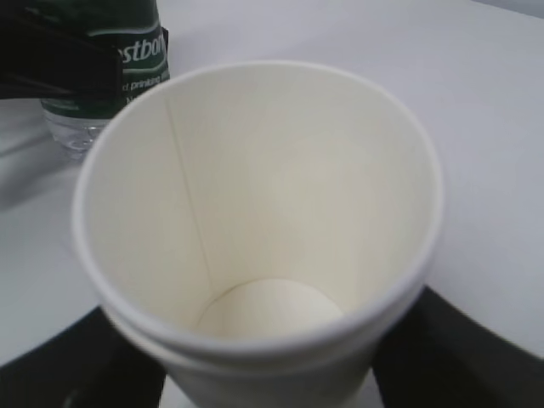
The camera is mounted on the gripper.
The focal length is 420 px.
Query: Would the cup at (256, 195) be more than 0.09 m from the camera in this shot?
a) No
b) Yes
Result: b
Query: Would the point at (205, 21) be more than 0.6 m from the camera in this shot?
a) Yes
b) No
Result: b
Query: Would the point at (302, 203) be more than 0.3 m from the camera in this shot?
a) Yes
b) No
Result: b
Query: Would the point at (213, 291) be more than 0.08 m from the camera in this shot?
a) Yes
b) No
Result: a
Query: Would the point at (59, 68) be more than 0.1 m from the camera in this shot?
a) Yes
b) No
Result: a
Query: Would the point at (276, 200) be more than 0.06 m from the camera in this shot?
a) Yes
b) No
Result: a
